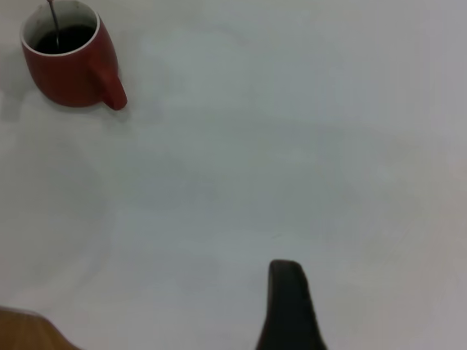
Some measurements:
Operator: Would rotating the camera to the right push the handle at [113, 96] further from the centre of view?
Robot: Yes.
Operator: Pushing it away from the image centre, which direction does the handle go: left or right?
Robot: Left.
Operator: Which side of the red cup would you tap to send it away from the middle of the picture, right or left?
Robot: Right.
